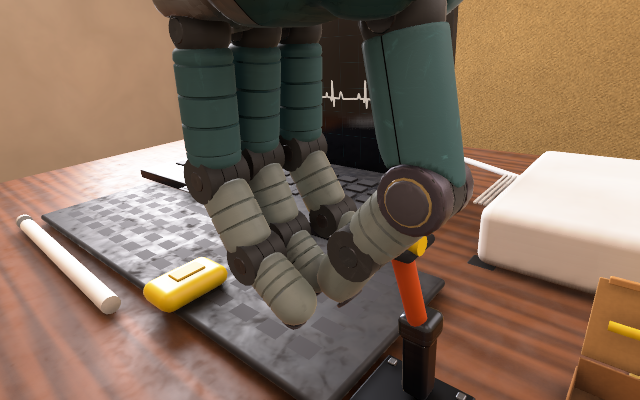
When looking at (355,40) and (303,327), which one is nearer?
(303,327)

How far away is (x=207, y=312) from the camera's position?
26.70 inches

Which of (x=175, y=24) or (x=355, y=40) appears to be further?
(x=355, y=40)

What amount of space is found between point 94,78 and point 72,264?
1847 millimetres

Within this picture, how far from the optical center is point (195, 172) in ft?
0.733

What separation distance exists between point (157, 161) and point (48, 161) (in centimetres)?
89.9

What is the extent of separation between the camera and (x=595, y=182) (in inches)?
33.80

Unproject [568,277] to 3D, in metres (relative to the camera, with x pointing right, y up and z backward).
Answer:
(0.447, -0.139, -0.705)

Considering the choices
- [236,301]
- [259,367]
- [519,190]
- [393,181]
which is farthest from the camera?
[519,190]

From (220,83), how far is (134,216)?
1024 millimetres

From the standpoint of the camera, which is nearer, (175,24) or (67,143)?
(175,24)

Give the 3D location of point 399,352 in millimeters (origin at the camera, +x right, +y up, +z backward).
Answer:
(122, -235, -603)

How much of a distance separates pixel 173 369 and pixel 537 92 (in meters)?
2.052

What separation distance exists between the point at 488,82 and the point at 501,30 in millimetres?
256

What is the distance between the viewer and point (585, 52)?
70.26 inches

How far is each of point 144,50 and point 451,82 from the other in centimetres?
274.1

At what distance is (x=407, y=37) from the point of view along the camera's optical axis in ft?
0.505

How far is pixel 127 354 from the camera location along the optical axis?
0.634 m

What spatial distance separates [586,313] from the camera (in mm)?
659

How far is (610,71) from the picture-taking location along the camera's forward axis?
68.84 inches

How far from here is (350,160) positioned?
1314 millimetres

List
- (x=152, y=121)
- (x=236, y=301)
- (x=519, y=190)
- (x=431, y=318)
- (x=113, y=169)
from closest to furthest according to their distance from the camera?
(x=431, y=318) → (x=236, y=301) → (x=519, y=190) → (x=113, y=169) → (x=152, y=121)

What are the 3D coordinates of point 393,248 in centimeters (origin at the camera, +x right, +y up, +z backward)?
(3.7, -2.4, -19.5)
